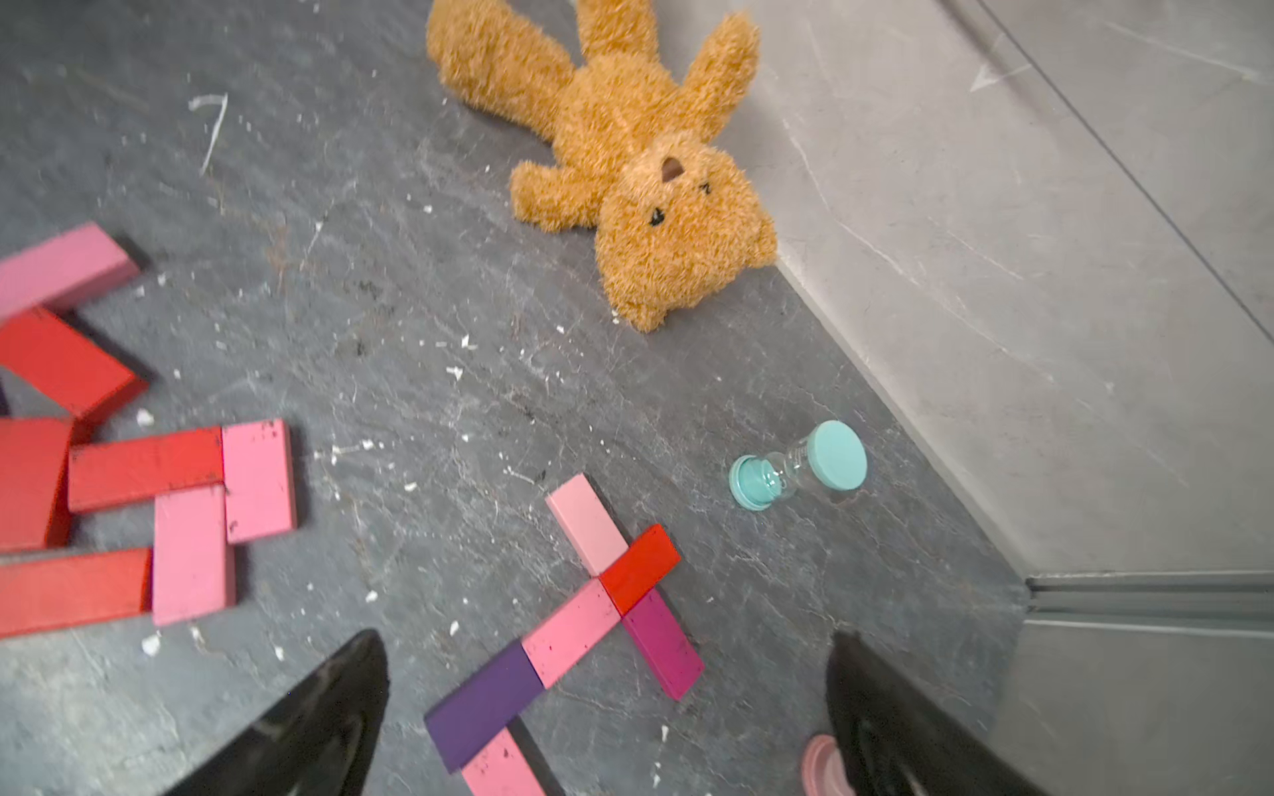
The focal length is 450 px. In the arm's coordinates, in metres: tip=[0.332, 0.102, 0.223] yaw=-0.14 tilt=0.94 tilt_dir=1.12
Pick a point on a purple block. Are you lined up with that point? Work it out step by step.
Purple block: pixel (466, 720)
Spot straight below the gripper: (482, 622)
Offset right in the picture ≈ -0.004 m
Offset up in the picture ≈ -0.045 m
Picture right, in the arm's axes = (cos(yaw), sin(yaw)) = (cos(-0.14), sin(-0.14)) = (0.990, -0.140)
Picture up, in the arm's axes = (-sin(yaw), cos(yaw)) = (0.140, 0.990)
Move = offset right × picture right + offset up × picture up = -0.004 × (0.990, -0.140) + (-0.045) × (0.140, 0.990) = (-0.010, -0.044) m
New position = tip + move = (0.332, 0.102) + (-0.010, -0.044) = (0.322, 0.058) m
Length of the move = √((-0.010)² + (-0.044)²) = 0.045 m
Lined up (within 0.02 m)? 0.045 ≥ 0.02, so no
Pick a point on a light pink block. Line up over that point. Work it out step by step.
Light pink block: pixel (192, 578)
Spot straight below the gripper: (482, 622)
Offset right in the picture ≈ -0.146 m
Offset up in the picture ≈ 0.018 m
Picture right, in the arm's axes = (cos(yaw), sin(yaw)) = (cos(-0.14), sin(-0.14)) = (0.990, -0.140)
Picture up, in the arm's axes = (-sin(yaw), cos(yaw)) = (0.140, 0.990)
Move = offset right × picture right + offset up × picture up = -0.146 × (0.990, -0.140) + 0.018 × (0.140, 0.990) = (-0.142, 0.038) m
New position = tip + move = (0.332, 0.102) + (-0.142, 0.038) = (0.190, 0.140) m
Length of the move = √((-0.142)² + 0.038²) = 0.147 m
Lined up to begin with (within 0.02 m)? 0.147 ≥ 0.02, so no
